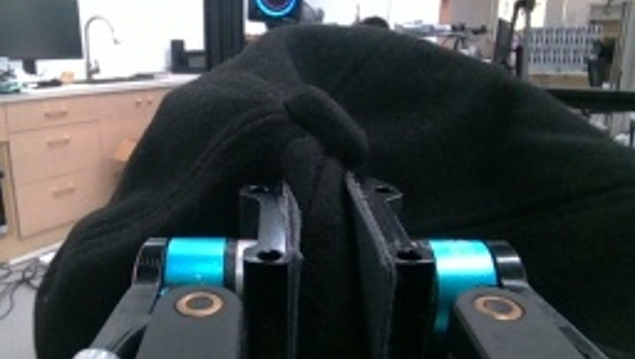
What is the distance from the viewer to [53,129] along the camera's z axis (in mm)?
2815

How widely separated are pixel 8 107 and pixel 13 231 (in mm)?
636

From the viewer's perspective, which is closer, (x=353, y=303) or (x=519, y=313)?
(x=519, y=313)

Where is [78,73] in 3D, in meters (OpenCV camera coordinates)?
(-1.533, -0.683, 3.322)

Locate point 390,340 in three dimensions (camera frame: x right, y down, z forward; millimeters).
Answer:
(11, 24, 81)

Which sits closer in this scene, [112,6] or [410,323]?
[410,323]

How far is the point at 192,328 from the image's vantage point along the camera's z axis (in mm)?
63

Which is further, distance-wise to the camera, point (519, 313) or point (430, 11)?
point (430, 11)

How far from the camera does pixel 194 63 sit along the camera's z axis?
13.759 ft

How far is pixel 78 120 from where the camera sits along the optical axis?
2.964 metres

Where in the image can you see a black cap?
(484, 181)

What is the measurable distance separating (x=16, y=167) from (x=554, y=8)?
474.0 centimetres

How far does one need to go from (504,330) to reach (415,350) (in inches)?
0.70

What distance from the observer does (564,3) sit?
16.918 feet

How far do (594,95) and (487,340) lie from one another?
1.141 m

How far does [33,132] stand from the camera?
269.7 centimetres

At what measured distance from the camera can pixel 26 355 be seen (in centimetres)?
180.5

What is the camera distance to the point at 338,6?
17.041 ft
